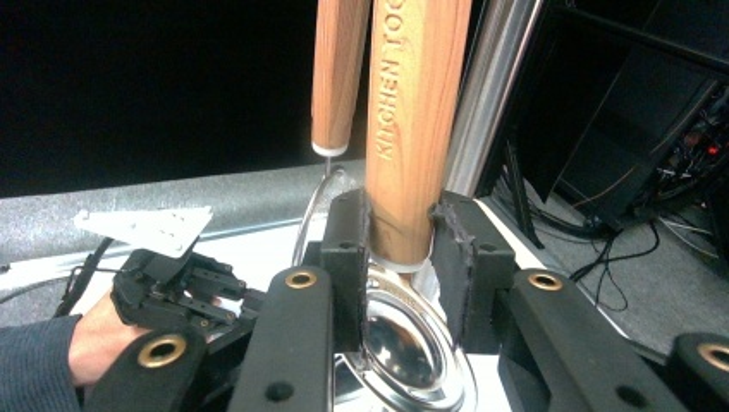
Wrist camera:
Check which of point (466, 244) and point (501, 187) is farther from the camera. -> The farther one is point (501, 187).
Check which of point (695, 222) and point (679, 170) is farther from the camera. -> The farther one is point (695, 222).
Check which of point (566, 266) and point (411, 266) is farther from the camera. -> The farther one is point (566, 266).
